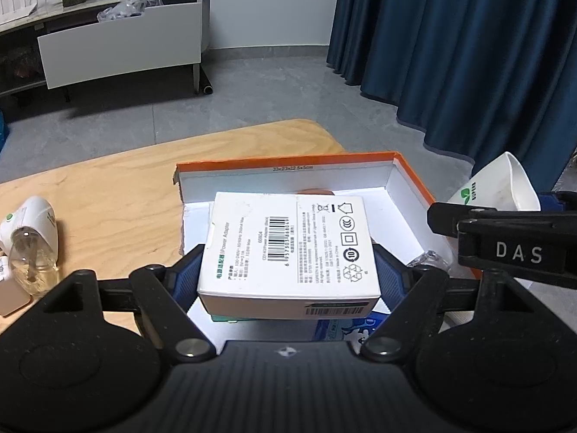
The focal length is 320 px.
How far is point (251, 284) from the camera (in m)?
0.122
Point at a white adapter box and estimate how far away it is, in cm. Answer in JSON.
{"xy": [291, 249], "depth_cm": 13.4}
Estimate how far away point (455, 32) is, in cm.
93.9
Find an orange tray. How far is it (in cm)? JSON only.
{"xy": [412, 176], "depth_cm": 30.9}
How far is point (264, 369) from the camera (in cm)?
5.4
